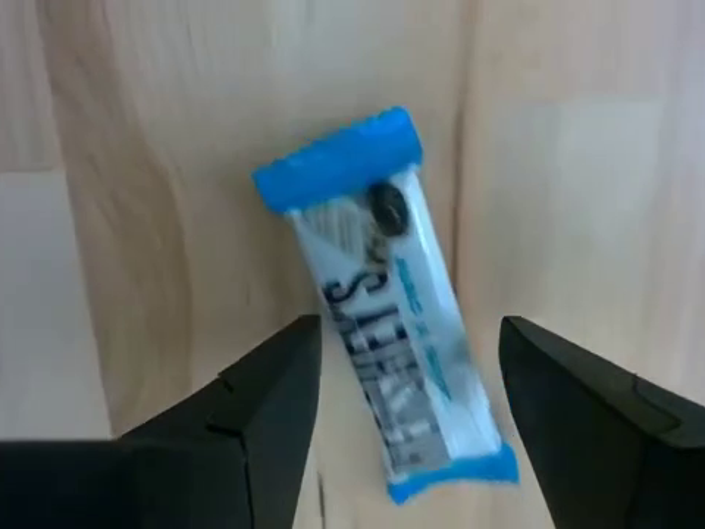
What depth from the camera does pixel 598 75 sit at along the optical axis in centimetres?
10.7

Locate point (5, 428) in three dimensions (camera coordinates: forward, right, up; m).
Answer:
(0.118, -0.082, -0.039)

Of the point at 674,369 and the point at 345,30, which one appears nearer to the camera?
the point at 345,30

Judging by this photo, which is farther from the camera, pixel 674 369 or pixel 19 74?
pixel 674 369

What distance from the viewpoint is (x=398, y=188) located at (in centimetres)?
9.9

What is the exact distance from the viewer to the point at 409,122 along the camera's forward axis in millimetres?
95

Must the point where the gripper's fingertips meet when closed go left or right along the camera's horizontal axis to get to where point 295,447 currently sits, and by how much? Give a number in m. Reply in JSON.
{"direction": "left", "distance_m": 0.026}

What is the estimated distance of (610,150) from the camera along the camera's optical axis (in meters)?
0.112

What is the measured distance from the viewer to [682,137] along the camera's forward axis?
0.369 feet

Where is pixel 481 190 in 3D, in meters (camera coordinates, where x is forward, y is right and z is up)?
(0.112, 0.031, 0.018)

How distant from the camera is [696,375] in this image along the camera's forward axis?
0.423 ft

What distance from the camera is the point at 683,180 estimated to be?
11.5 cm

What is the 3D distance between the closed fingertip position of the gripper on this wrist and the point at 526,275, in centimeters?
3.3

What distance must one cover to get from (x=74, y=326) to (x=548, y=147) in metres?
0.118

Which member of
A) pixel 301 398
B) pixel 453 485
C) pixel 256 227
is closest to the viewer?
pixel 301 398

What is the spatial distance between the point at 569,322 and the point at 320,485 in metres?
0.078

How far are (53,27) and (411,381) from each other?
0.105 metres

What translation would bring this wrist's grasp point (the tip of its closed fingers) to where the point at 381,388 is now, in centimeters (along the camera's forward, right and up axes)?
(0.2, -1.0, -1.0)

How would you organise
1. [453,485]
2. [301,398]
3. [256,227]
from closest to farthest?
[301,398]
[256,227]
[453,485]

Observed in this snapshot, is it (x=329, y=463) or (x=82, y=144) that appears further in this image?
(x=329, y=463)

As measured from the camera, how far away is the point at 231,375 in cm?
7.7

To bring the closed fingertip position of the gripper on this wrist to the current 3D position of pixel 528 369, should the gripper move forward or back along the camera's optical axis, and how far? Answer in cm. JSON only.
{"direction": "back", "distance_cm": 1.8}

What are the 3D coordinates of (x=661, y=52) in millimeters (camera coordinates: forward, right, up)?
(107, 72, 50)

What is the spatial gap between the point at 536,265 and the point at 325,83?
67 millimetres

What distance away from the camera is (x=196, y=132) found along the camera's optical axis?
105 millimetres

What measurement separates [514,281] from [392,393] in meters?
0.041
